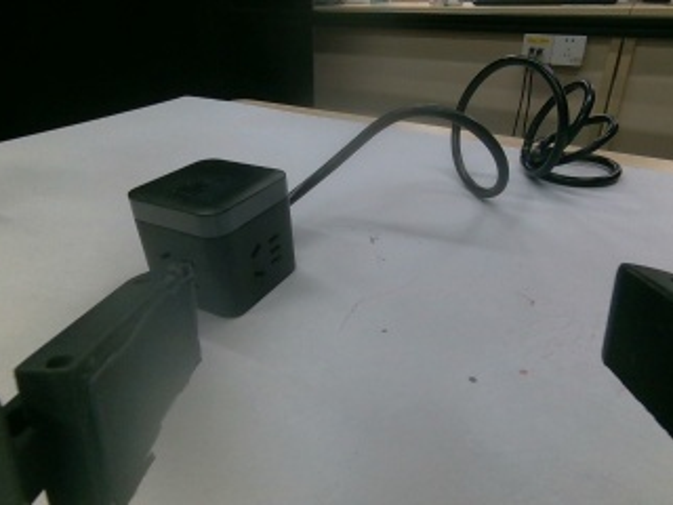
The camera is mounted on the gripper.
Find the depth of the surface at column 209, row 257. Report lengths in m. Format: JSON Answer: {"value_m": 0.208}
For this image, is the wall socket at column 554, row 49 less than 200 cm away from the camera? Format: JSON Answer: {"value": true}
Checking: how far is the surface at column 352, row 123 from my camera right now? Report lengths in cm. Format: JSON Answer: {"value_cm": 52.7}
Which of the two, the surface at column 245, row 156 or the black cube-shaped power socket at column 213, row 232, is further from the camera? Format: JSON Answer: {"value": "surface at column 245, row 156"}
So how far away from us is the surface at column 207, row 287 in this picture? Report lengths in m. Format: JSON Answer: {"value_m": 0.219}
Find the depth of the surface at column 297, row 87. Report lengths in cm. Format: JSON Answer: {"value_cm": 144.5}
